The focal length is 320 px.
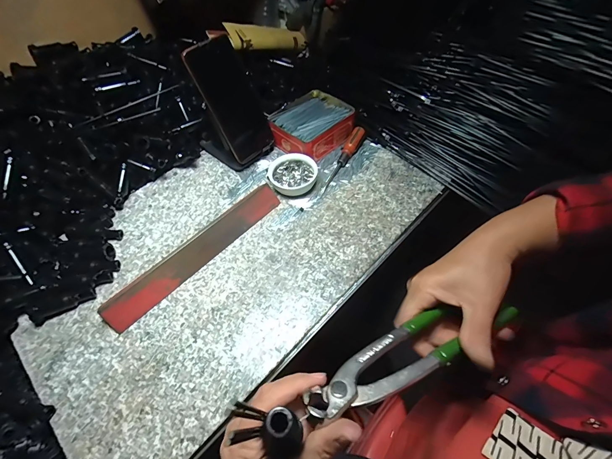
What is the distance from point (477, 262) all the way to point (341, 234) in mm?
190

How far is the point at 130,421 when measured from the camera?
1.021 ft

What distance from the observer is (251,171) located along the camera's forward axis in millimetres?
520

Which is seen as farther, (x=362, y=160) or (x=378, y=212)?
(x=362, y=160)

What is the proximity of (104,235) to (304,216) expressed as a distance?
0.911 ft

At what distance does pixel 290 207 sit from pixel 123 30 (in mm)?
465

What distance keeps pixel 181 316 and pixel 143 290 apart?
0.183 ft

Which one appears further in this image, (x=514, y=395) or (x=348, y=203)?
(x=348, y=203)

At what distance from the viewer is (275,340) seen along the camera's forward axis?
352mm

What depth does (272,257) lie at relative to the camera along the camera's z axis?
16.40 inches

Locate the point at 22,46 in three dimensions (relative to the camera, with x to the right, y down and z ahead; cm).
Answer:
(-44.8, -29.0, 50.3)

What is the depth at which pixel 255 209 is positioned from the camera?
45.4 centimetres

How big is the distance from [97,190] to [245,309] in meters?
0.292

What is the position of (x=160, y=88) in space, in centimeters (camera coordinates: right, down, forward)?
(-24.2, -23.5, 52.9)

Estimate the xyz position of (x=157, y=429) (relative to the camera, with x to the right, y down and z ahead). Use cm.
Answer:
(-14.3, 19.3, 30.6)

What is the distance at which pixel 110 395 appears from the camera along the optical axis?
0.326 m

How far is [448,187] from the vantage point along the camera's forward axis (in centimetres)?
47.8

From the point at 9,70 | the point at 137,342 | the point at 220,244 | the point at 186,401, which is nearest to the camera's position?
the point at 186,401

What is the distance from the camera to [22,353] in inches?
14.07

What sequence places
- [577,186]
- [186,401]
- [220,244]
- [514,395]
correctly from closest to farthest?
[514,395], [577,186], [186,401], [220,244]

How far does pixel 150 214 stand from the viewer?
473 millimetres

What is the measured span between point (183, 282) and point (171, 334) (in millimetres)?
65

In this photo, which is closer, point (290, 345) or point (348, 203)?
point (290, 345)
